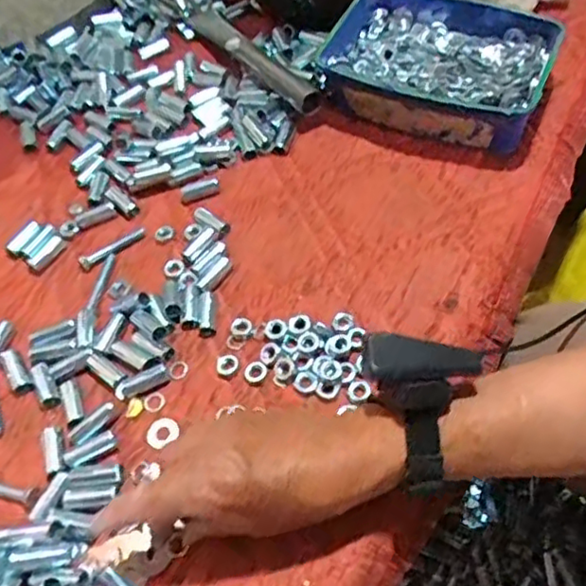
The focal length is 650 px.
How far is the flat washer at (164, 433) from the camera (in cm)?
45.8
